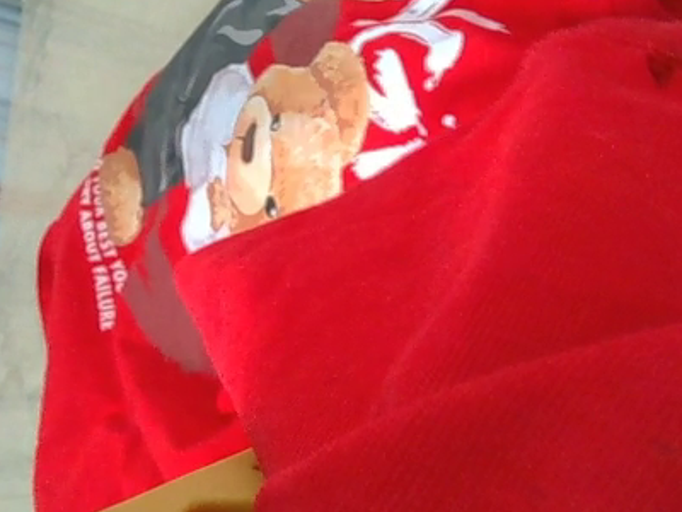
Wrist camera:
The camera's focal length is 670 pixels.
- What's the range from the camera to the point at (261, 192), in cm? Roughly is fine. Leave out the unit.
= 31
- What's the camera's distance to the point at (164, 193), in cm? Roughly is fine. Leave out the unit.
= 40
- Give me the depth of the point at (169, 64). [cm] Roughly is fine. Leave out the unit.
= 39
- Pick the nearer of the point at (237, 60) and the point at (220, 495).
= point at (220, 495)
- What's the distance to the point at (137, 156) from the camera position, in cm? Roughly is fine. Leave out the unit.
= 43
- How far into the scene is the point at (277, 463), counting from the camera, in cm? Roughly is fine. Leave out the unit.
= 8
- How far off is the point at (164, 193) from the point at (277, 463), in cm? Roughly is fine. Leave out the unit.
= 34
